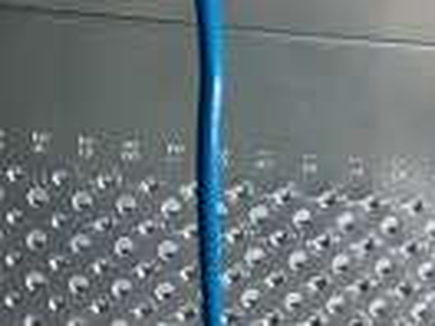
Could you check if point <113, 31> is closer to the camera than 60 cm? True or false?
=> true
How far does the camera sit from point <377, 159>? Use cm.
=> 44.1
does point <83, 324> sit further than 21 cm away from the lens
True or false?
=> true
